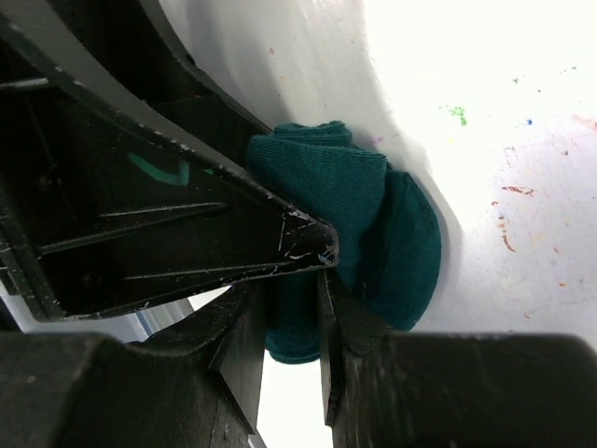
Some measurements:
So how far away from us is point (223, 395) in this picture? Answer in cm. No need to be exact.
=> Approximately 7 cm.
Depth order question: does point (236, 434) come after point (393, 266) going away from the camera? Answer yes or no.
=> No.
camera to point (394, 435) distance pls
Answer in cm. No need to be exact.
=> Approximately 4 cm.
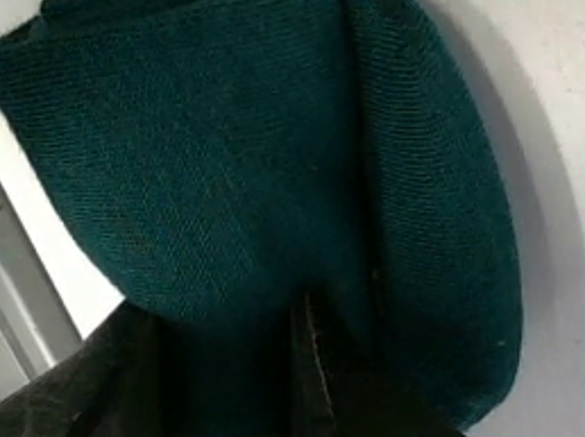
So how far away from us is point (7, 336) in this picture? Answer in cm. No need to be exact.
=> Approximately 25 cm.
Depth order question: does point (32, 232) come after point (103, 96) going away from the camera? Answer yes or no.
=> Yes.
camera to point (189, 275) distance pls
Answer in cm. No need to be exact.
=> Approximately 12 cm.
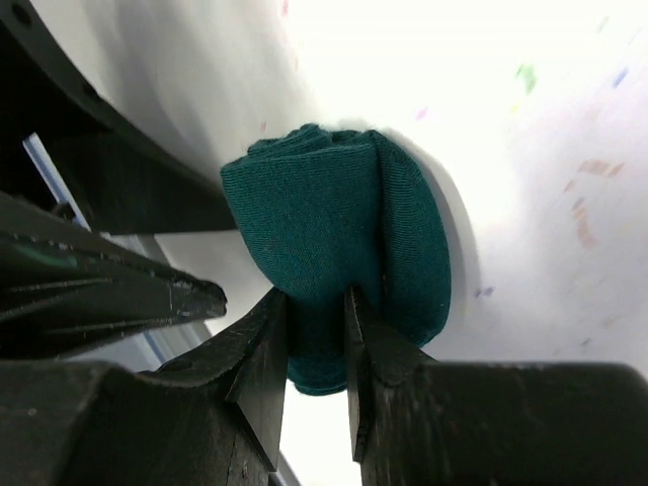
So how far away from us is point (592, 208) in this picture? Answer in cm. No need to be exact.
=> Approximately 11 cm.
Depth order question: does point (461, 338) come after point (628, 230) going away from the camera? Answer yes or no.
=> Yes.
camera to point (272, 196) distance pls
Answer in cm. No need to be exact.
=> Approximately 11 cm.
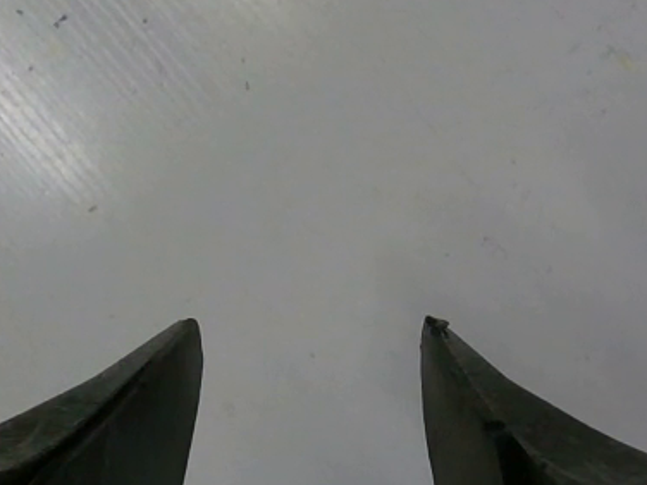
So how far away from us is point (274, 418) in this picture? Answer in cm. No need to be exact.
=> Approximately 29 cm.
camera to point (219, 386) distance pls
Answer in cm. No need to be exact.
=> Approximately 29 cm.
